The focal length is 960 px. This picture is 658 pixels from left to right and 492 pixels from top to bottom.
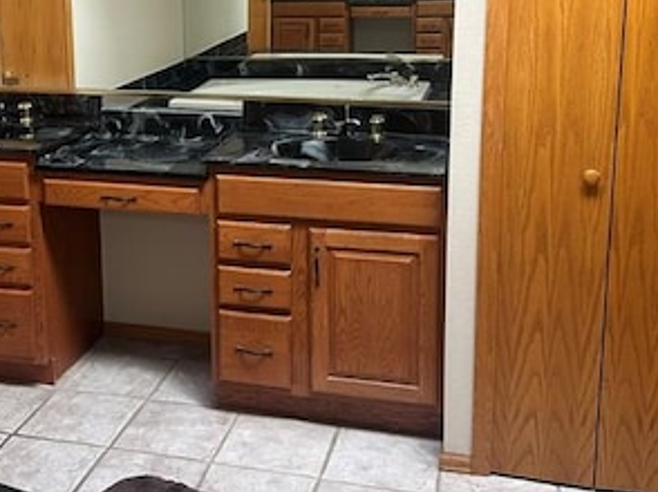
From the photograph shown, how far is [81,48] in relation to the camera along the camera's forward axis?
355 cm

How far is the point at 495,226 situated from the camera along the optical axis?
2.72 metres

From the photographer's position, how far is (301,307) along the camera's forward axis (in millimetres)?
3099

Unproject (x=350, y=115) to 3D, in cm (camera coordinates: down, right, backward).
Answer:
(-47, 7, -342)

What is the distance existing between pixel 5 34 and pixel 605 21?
222cm

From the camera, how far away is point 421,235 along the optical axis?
294 centimetres

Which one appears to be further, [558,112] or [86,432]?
[86,432]

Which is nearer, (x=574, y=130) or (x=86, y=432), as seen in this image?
(x=574, y=130)

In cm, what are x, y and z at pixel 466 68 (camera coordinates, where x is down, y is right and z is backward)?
(-48, 37, -261)

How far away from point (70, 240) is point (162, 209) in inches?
21.0

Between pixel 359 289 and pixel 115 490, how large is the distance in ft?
3.06

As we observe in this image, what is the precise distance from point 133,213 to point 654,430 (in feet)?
6.39

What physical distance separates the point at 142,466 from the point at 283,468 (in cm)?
43

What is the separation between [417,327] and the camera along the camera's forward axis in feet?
9.93

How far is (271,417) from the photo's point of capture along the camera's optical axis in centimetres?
328

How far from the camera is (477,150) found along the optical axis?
2667 millimetres

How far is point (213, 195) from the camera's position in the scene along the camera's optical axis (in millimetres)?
3070

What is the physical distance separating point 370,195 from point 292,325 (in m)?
0.51

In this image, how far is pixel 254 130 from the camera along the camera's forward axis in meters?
3.52

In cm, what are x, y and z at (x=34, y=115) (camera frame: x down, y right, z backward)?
(-51, -114, -362)

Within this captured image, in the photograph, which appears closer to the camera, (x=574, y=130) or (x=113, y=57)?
(x=574, y=130)
